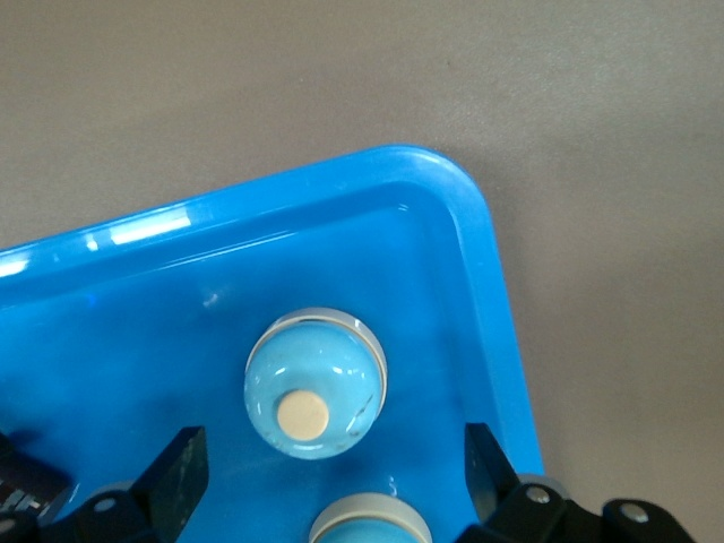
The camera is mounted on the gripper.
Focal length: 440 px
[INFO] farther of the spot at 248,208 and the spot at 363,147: The spot at 363,147.
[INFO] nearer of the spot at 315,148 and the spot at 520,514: The spot at 520,514.
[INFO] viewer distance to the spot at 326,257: 20 centimetres.
